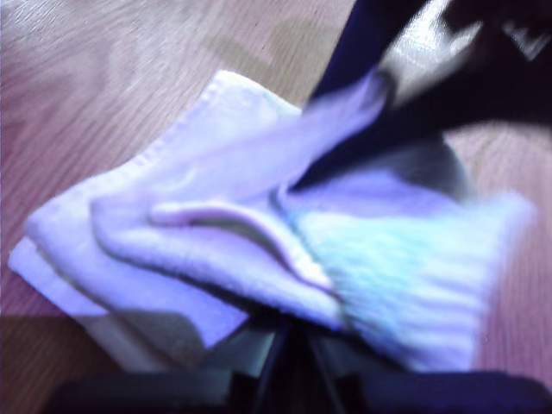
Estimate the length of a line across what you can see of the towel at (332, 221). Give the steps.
Actual span ~ 20.9 cm
Endpoints: (31, 217), (525, 224)
Apparent span = sqrt((525 - 31)**2 + (224 - 217)**2) = 494 px
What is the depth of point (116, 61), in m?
0.193
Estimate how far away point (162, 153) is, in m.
0.155
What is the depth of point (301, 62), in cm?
22.5
